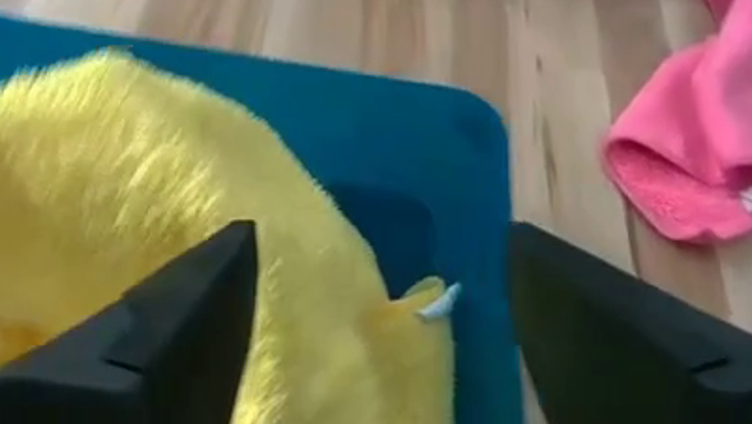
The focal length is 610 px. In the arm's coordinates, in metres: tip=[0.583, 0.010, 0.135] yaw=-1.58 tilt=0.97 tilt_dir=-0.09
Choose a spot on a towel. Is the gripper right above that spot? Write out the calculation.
Towel: pixel (162, 201)
Where the gripper would land: (344, 359)
Gap right in the picture ~ -0.047 m
Gap up in the picture ~ 0.026 m
Picture right, in the arm's axes = (cos(yaw), sin(yaw)) = (cos(-1.58), sin(-1.58)) = (-0.009, -1.000)
Picture up, in the arm's axes = (-sin(yaw), cos(yaw)) = (1.000, -0.009)
Move = gap right * picture right + gap up * picture up = -0.047 * (-0.009, -1.000) + 0.026 * (1.000, -0.009) = (0.026, 0.047) m
Target = tip + move = (0.583, 0.010) + (0.026, 0.047) = (0.609, 0.057) m
Length of the move = sqrt(0.026**2 + 0.047**2) = 0.054 m
Lined up (within 0.02 m)? 0.054 >= 0.02, so no
